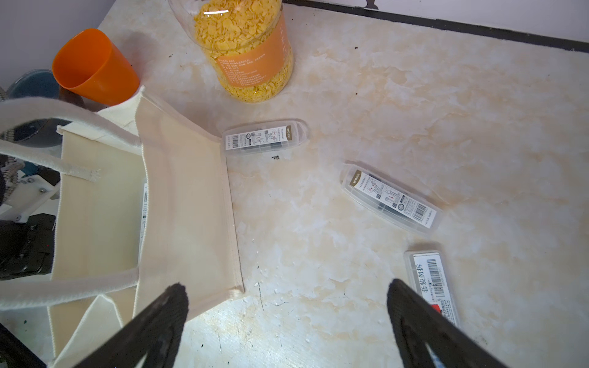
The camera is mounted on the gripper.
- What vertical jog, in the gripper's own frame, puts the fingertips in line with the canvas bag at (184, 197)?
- It's 4.0 cm down in the gripper's frame.
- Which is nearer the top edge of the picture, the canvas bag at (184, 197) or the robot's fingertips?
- The canvas bag at (184, 197) is nearer the top of the picture than the robot's fingertips.
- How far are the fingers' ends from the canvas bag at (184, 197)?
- Looks like 19.5 cm.
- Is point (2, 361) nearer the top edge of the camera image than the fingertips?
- No.
